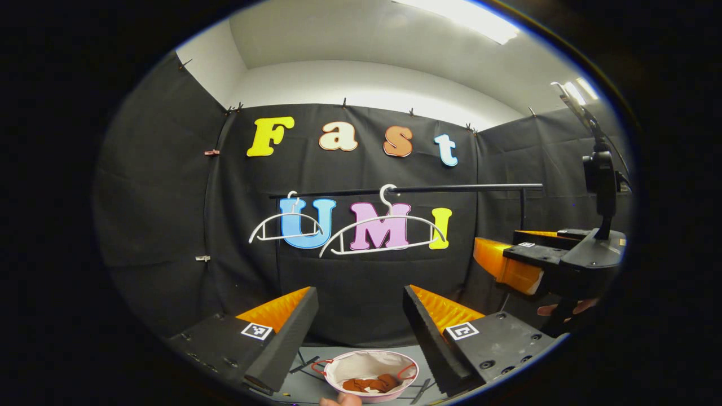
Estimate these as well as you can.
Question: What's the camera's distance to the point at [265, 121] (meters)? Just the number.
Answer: 0.968

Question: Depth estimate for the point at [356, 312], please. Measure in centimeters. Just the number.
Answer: 91.8

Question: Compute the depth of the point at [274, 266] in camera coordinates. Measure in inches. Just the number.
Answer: 36.2

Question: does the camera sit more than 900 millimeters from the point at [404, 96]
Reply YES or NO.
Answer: YES

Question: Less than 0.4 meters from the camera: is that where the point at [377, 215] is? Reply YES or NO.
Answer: NO

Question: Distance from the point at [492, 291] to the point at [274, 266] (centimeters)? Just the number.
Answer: 142.8

